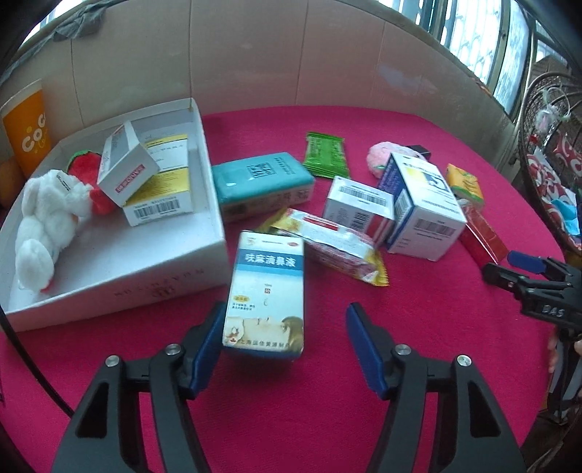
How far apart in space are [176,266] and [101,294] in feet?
0.156

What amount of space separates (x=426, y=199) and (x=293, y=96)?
13.71 inches

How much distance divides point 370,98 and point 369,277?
49.2cm

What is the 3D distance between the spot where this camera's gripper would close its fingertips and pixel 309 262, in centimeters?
3.4

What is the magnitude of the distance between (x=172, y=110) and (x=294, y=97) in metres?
0.227

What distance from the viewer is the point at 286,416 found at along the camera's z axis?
8.9 cm

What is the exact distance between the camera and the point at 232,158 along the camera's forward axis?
0.223 metres

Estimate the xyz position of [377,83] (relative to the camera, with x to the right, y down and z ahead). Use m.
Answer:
(0.208, -0.382, 0.389)

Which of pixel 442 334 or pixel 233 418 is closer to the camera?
pixel 233 418

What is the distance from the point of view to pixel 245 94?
0.317 m

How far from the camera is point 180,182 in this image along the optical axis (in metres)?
0.152

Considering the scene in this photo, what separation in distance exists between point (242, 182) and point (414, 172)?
0.135 meters

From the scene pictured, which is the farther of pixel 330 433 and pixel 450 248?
pixel 450 248

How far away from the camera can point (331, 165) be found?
0.695ft

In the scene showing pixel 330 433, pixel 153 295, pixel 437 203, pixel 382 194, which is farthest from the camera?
pixel 382 194

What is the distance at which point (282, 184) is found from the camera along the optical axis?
6.21 inches

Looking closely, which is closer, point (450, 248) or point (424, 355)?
point (424, 355)

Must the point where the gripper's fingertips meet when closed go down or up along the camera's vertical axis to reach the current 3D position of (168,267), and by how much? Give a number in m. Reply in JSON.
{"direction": "up", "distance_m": 0.025}

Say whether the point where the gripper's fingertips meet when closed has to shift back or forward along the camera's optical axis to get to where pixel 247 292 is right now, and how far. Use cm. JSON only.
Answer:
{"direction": "back", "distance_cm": 2.6}

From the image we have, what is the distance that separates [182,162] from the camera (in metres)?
0.168

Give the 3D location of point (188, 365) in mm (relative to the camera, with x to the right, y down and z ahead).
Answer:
(-35, 42, 65)

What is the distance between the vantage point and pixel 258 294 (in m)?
0.105

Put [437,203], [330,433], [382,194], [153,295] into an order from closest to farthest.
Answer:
[330,433] → [153,295] → [437,203] → [382,194]

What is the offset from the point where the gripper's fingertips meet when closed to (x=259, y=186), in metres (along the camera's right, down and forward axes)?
(-0.019, -0.077, 0.023)

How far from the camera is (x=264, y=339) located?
0.091m

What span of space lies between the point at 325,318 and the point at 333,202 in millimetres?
75

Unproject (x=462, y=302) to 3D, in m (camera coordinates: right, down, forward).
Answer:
(0.142, 0.045, 0.138)
